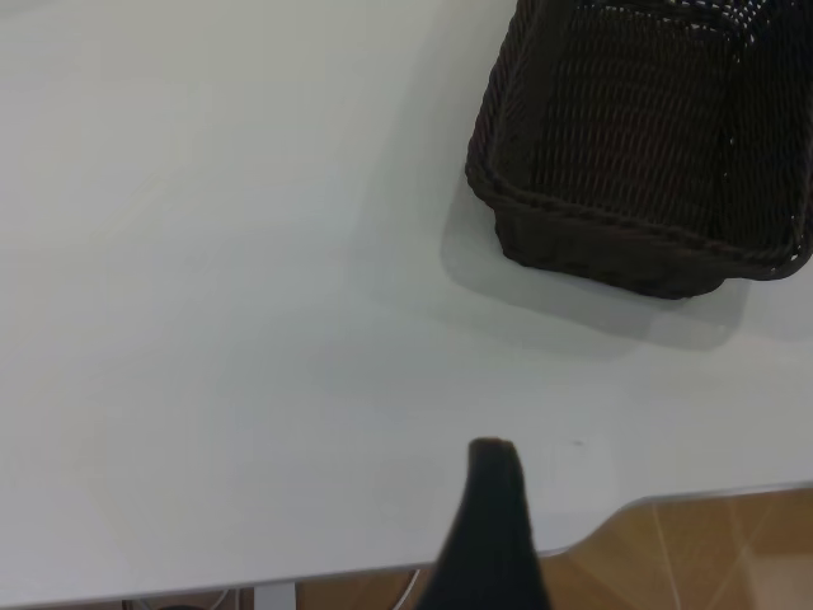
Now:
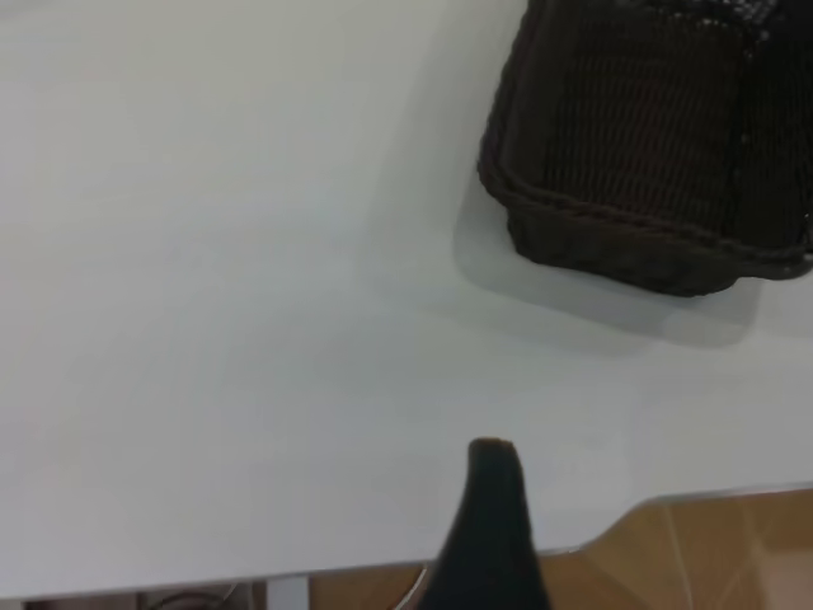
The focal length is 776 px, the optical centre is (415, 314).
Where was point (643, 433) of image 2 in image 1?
[631, 435]
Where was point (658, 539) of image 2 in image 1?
[648, 543]
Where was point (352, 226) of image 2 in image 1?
[340, 228]
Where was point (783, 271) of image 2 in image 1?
[769, 272]
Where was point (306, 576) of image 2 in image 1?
[294, 582]
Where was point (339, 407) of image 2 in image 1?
[327, 409]
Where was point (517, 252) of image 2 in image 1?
[505, 254]
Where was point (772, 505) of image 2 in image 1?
[761, 508]
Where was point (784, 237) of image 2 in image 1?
[770, 239]
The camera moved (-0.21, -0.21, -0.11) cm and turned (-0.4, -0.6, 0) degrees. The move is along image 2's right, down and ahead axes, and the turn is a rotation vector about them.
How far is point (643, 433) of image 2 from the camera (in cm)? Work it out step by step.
In image 1: (631, 435)
Lens distortion: small
Without the rotation = (631, 435) rotated by (0.4, 0.6, 0) degrees = (640, 430)
Shift in x = 640 - 643 = -3 px, too small to triangulate
Depth ≈ 49.0 cm
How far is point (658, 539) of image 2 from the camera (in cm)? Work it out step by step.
In image 1: (648, 543)
Lens distortion: small
Without the rotation = (648, 543) rotated by (0.4, 0.6, 0) degrees = (656, 538)
Shift in x = 656 - 658 = -2 px, too small to triangulate
Depth ≈ 120.6 cm
